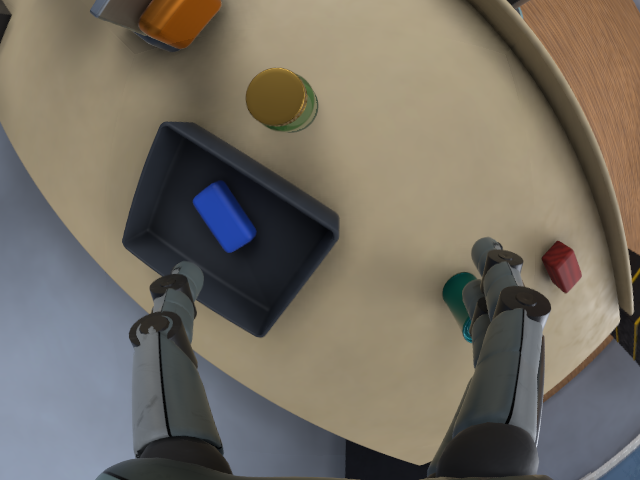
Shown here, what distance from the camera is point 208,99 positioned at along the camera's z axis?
0.741ft

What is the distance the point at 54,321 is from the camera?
1.422ft

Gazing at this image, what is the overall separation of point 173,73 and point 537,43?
0.354 metres

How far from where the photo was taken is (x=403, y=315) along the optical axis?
297 mm

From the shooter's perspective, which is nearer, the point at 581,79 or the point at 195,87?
the point at 195,87

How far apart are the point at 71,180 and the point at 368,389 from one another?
51.6cm

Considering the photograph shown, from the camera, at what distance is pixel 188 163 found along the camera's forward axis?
245 millimetres

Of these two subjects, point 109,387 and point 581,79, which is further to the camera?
point 581,79

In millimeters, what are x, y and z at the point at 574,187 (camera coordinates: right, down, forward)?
(304, -63, 223)

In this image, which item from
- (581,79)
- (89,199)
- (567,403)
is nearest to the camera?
(89,199)

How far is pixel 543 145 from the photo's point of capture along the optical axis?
213 mm

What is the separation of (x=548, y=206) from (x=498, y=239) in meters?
0.079

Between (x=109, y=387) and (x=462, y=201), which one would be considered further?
(x=109, y=387)

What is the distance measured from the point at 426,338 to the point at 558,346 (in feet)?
0.887

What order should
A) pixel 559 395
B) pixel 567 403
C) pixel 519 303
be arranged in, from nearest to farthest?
pixel 519 303 → pixel 567 403 → pixel 559 395

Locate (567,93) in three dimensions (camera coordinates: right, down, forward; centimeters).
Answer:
(23.9, -14.1, 16.0)

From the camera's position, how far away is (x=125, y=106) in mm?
228

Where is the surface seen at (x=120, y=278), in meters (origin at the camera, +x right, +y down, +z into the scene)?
(-0.280, 0.054, 0.312)

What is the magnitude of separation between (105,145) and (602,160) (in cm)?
56.9

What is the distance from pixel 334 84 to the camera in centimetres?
21.6

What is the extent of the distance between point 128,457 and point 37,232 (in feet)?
2.224

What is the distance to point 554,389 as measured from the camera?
1.545 metres

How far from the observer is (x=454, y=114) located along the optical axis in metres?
0.216
